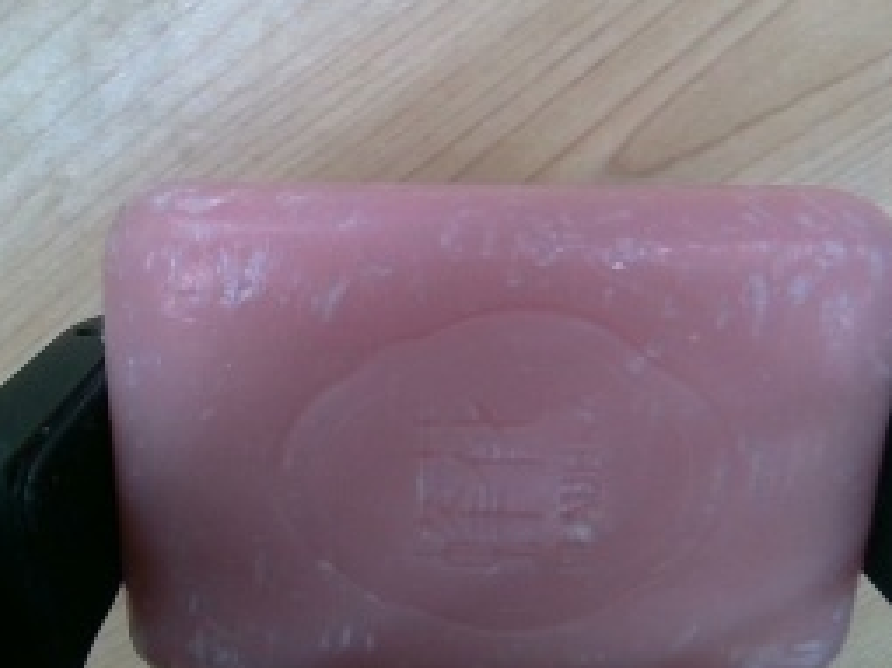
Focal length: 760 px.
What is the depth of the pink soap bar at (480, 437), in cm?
7.0
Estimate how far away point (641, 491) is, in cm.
6.8
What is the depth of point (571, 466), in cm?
6.7
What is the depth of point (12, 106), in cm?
11.8
